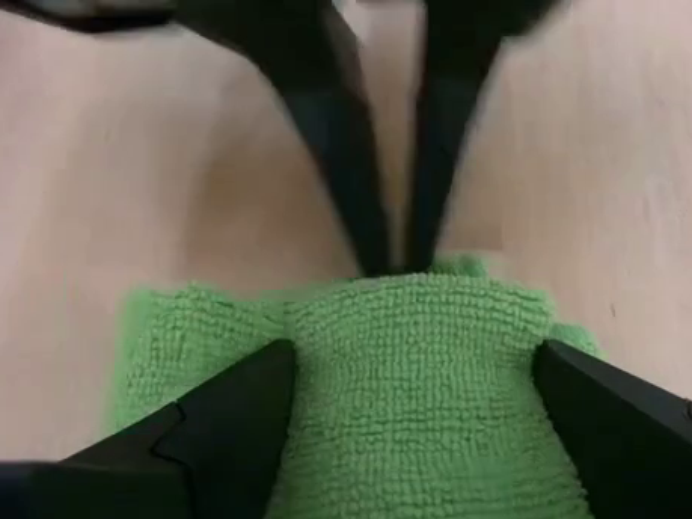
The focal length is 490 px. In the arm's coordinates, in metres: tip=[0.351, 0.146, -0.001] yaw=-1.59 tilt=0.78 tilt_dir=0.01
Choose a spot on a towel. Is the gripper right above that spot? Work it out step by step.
Towel: at (410, 394)
Going straight down, the gripper lands at: (426, 357)
Offset right in the image ≈ -0.004 m
Offset up in the image ≈ -0.009 m
Image right, in the arm's axes = (cos(yaw), sin(yaw)) = (cos(-1.59), sin(-1.59)) = (-0.019, -1.000)
Image up, in the arm's axes = (-sin(yaw), cos(yaw)) = (1.000, -0.019)
Move = offset right × image right + offset up × image up = -0.004 × (-0.019, -1.000) + (-0.009) × (1.000, -0.019) = (-0.009, 0.004) m
Goal = tip + move = (0.351, 0.146) + (-0.009, 0.004) = (0.342, 0.150) m
Distance to move = √((-0.009)² + 0.004²) = 0.010 m
Lined up (within 0.02 m)? 0.010 < 0.02, so yes
